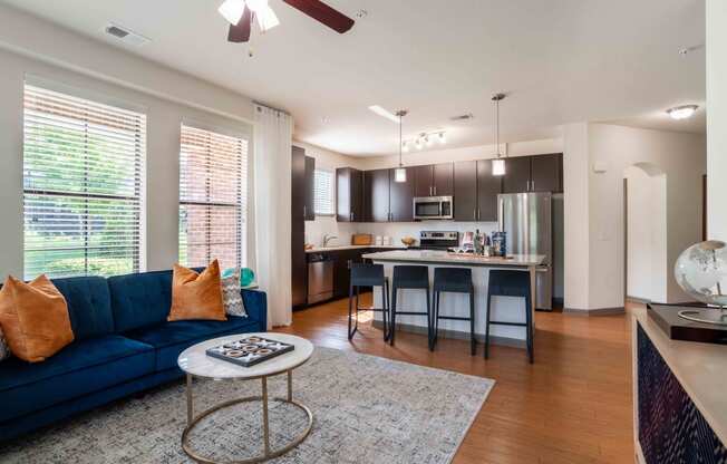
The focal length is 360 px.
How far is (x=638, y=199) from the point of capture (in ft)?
19.8

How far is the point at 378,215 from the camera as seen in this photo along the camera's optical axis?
7184mm

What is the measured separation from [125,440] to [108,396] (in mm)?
359

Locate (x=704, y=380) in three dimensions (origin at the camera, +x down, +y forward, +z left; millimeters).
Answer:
(395, 953, -903)

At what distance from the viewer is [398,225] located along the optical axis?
24.1 ft

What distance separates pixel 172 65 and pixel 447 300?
3698 millimetres

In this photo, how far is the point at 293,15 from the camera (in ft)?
8.37

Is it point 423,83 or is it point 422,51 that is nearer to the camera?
point 422,51

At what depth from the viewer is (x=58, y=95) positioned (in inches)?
114

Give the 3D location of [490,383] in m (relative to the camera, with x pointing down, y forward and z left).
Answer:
(1.21, 2.88, -1.01)

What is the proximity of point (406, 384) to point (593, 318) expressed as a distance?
11.6 ft

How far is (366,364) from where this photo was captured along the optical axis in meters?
3.28

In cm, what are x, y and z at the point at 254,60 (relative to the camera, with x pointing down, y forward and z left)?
(-155, 325, 98)

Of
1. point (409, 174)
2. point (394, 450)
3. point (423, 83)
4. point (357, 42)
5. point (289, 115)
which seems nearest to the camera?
point (394, 450)

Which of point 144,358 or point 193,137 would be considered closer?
point 144,358

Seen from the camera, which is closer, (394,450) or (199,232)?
(394,450)

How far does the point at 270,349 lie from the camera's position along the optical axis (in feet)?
7.03

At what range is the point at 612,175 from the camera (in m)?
5.19

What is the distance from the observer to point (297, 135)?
580cm

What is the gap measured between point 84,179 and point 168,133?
34.9 inches

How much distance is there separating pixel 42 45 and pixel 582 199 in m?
6.07

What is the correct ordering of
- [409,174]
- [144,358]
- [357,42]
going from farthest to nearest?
[409,174] → [357,42] → [144,358]

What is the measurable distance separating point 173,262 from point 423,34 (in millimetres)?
3118
